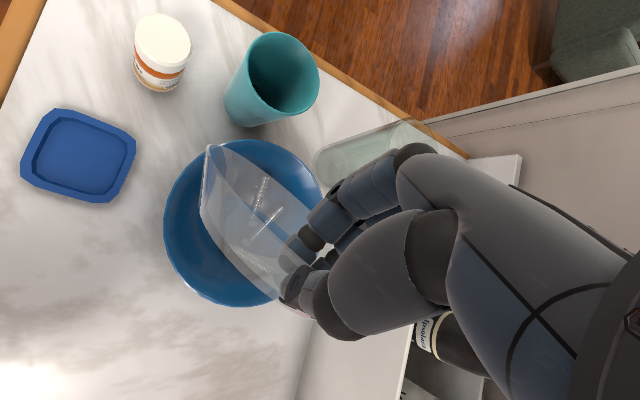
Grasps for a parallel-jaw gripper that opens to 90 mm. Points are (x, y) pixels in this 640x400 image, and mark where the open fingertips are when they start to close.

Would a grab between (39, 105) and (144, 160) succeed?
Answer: Yes

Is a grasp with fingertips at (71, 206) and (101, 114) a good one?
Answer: Yes

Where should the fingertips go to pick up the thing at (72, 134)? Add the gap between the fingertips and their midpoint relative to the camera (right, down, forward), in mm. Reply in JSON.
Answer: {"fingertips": [[84, 209], [88, 106]], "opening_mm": 90, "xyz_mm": [-204, -37, 269]}

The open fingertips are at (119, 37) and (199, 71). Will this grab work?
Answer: Yes

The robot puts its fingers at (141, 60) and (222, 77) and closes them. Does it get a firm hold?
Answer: No

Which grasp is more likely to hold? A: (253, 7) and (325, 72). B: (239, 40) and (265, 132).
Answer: B

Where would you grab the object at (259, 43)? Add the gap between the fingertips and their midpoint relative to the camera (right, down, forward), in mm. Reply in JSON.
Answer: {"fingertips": [[238, 40], [299, 125]], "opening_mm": 90, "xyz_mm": [-46, -107, 286]}

